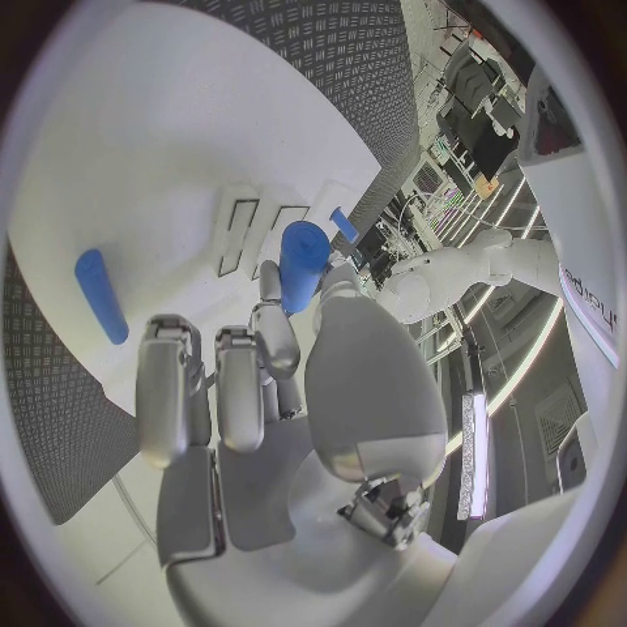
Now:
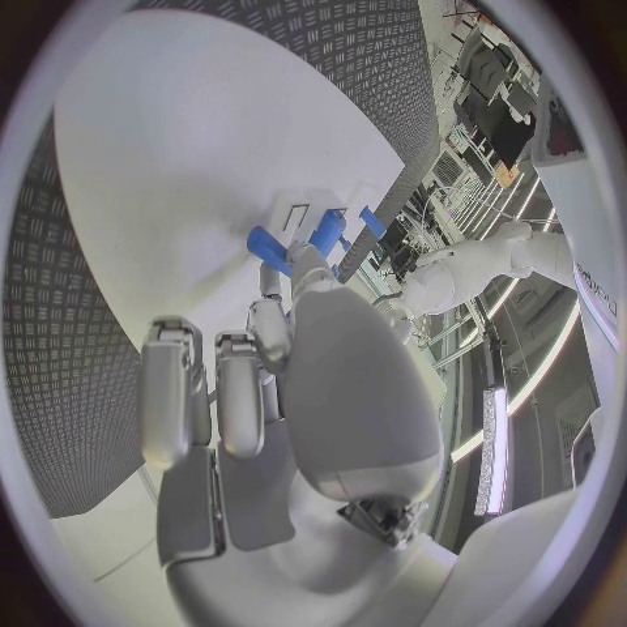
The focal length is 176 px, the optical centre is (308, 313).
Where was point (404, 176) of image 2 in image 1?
[381, 180]
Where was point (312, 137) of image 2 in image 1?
[264, 123]
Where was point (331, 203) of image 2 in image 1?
[289, 199]
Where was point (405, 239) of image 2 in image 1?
[384, 246]
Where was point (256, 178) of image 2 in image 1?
[195, 170]
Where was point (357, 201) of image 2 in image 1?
[325, 201]
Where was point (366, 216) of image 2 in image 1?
[337, 218]
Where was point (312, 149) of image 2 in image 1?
[265, 137]
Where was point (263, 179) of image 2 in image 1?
[203, 171]
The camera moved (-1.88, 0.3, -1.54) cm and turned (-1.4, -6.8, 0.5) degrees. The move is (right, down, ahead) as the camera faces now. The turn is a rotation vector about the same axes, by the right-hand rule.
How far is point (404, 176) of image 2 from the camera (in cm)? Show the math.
Same point in image 1: (381, 180)
Lens distortion: too large to triangulate
Estimated depth ≈ 30.3 cm
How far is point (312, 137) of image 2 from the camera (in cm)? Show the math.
Same point in image 1: (264, 123)
Lens distortion: too large to triangulate
Estimated depth ≈ 8.9 cm
